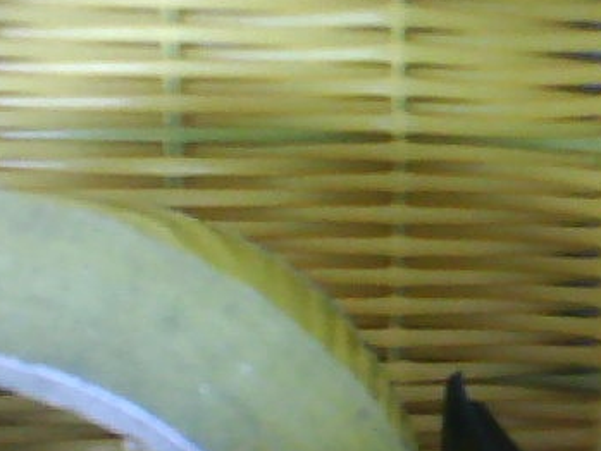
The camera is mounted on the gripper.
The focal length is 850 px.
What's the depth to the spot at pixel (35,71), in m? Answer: 0.150m
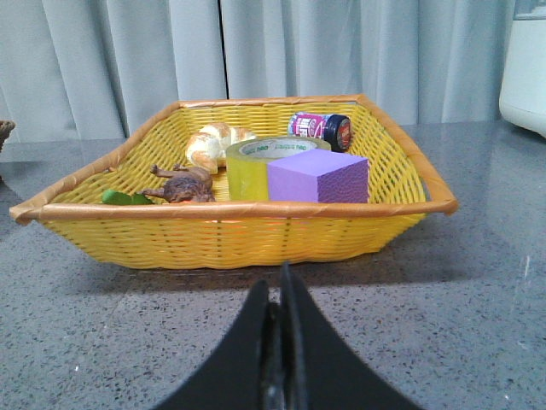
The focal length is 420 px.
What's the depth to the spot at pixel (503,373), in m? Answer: 0.218m
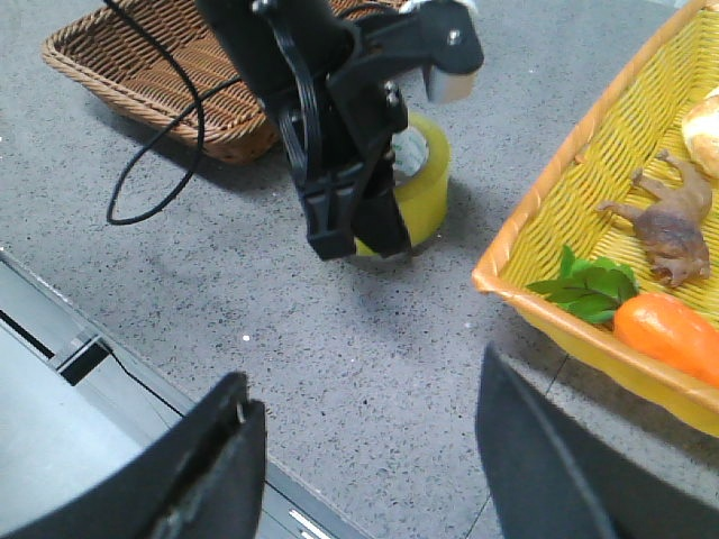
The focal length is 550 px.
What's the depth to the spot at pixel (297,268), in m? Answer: 0.403m
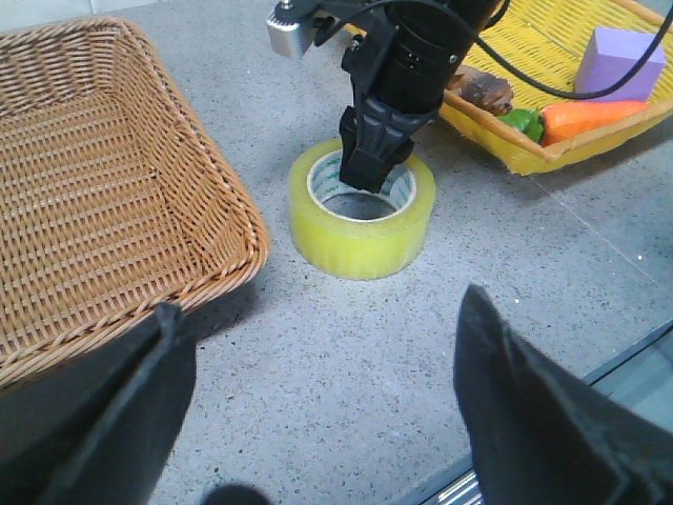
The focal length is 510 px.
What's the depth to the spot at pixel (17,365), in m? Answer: 0.257m
